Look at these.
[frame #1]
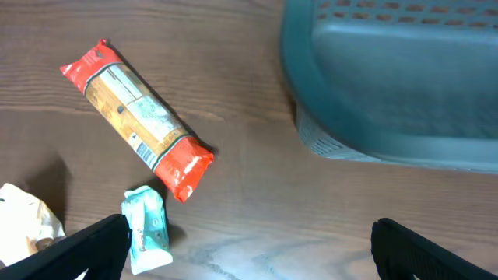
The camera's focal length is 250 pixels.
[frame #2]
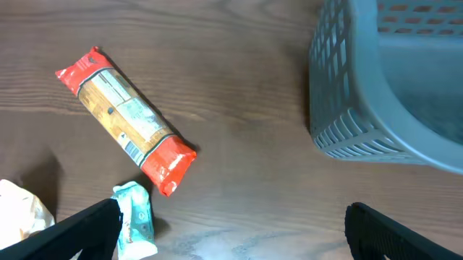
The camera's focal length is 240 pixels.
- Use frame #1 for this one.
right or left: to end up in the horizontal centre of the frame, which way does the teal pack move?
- Right
